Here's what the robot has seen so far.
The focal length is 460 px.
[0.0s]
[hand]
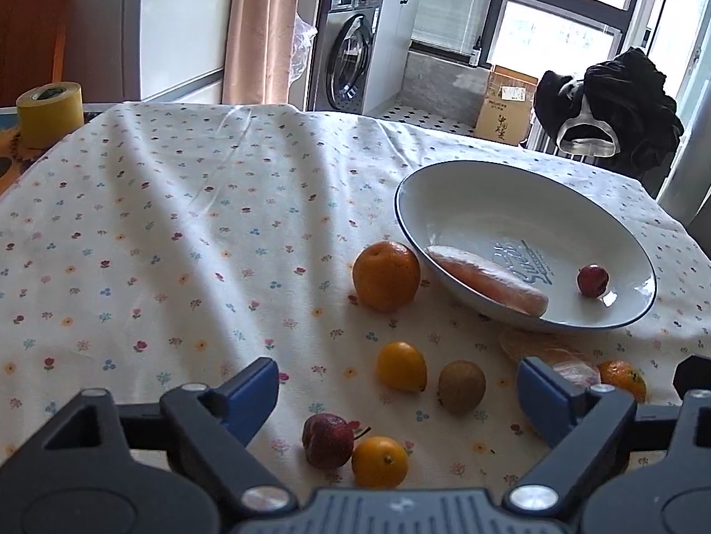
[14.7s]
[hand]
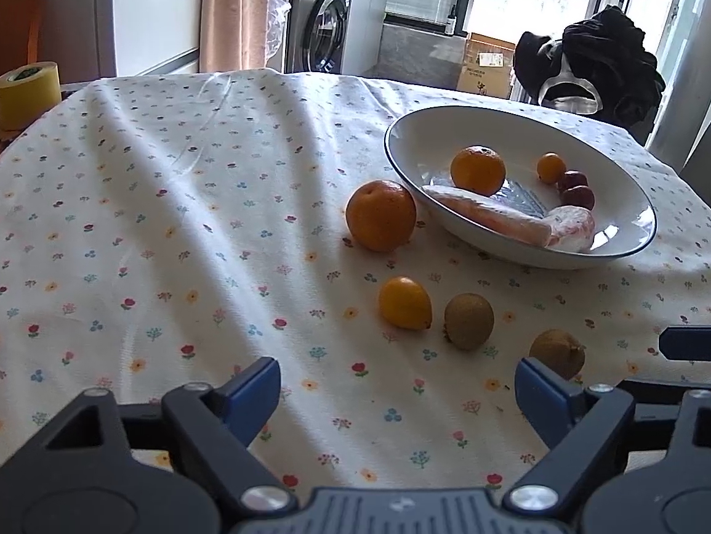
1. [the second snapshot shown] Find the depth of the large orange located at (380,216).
About 25.6 centimeters.
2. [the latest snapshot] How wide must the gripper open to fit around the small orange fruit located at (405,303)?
About 2.7 centimeters.
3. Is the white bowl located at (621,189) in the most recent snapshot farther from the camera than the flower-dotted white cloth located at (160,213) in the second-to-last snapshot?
Yes.
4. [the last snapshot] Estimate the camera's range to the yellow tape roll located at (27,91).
About 32.3 centimeters.
